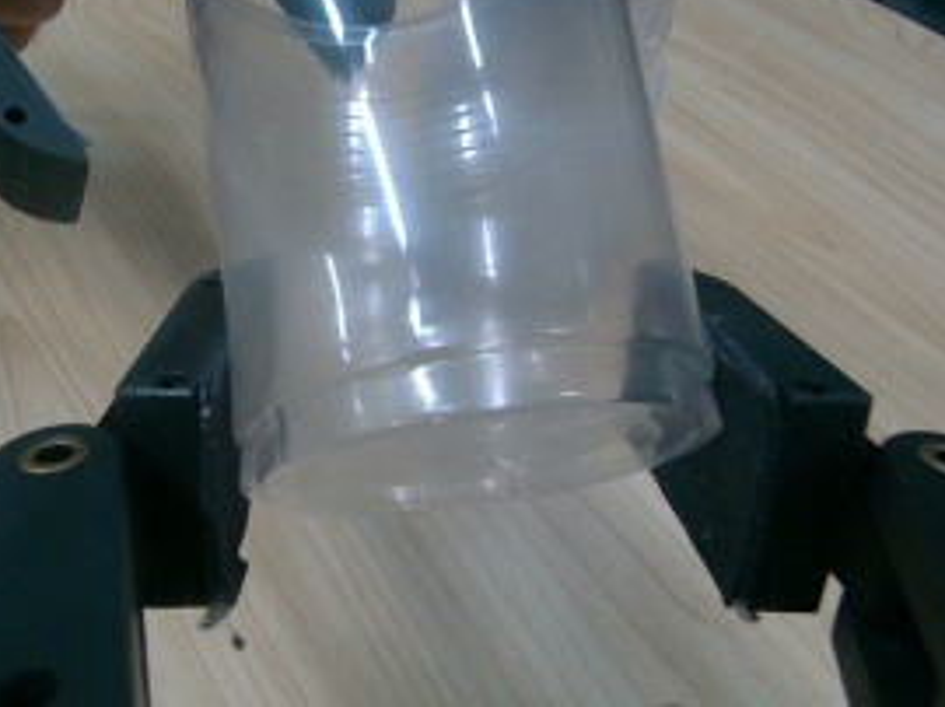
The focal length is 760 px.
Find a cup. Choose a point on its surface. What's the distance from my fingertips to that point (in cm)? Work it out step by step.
Where the fingertips would meet: at (437, 330), depth ≈ 11.2 cm
Cup: at (474, 365), depth ≈ 6.3 cm
Forward = object depth - fingertip depth = 6.3 - 11.2 = -4.9 cm
Right of the fingertips ≈ -0.1 cm
Down from the fingertips ≈ 0.0 cm
Total distance = √(forward² + right² + down²) = √((-4.9)² + (-0.1)² + 0.0²) = 4.9 cm
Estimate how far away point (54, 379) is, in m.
0.25
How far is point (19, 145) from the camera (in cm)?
11.2
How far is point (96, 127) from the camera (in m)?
0.34
